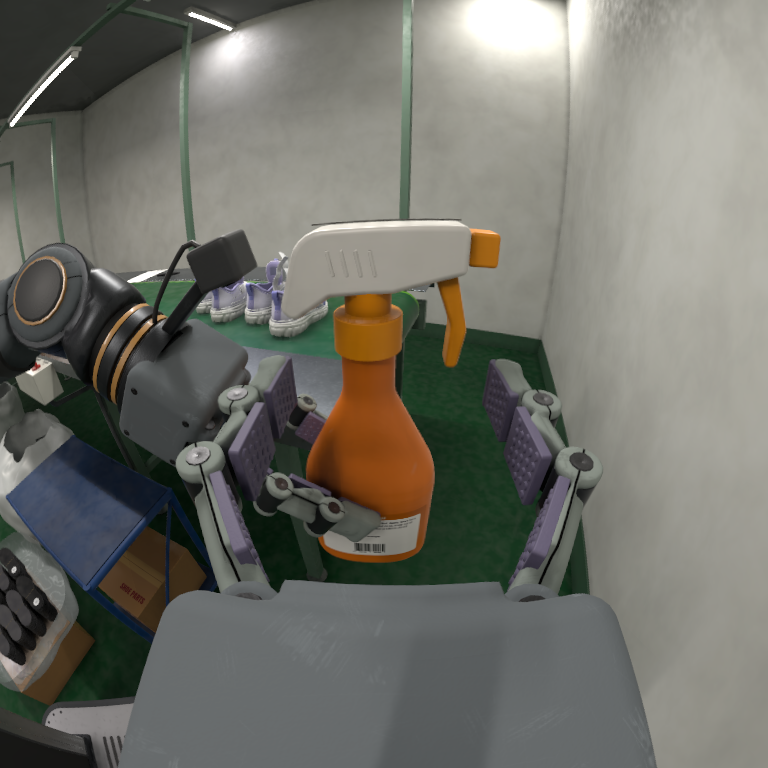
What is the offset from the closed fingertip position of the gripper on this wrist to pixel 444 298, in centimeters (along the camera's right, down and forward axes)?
(2.5, -4.2, 1.4)

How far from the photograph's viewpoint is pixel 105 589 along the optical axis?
61.1 centimetres

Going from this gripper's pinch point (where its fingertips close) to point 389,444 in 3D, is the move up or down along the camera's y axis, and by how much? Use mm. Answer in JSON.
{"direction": "down", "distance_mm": 28}

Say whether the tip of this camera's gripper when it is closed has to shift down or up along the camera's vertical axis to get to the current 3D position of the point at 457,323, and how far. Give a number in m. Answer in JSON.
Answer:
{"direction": "up", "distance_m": 0.032}

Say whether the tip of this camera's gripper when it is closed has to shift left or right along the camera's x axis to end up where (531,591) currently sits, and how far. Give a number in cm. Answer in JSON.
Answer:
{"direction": "right", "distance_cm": 2.7}

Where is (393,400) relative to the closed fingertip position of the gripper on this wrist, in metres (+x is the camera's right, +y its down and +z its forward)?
(0.002, 0.005, 0.043)

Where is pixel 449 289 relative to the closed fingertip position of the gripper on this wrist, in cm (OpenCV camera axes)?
(2.7, -4.6, 1.1)

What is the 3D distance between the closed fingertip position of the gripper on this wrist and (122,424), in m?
0.149

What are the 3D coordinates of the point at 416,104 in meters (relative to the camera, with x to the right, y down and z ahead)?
(0.219, -1.882, 1.844)

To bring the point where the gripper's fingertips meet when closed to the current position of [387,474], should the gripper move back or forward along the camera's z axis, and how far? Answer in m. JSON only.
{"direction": "forward", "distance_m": 0.051}

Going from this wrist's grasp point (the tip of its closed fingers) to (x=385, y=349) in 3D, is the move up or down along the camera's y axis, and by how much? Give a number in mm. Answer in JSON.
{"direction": "up", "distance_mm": 19}

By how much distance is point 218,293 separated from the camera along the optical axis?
2.530 feet

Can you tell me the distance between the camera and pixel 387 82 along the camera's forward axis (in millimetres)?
1796

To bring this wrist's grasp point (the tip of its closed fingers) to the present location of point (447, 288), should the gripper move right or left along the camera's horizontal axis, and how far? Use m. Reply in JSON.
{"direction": "right", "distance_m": 0.026}

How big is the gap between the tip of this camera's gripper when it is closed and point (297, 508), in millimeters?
88

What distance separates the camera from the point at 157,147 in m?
2.399

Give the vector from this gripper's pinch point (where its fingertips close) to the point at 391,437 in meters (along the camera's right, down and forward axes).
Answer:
(0.001, 0.024, 0.043)

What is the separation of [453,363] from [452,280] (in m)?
0.042
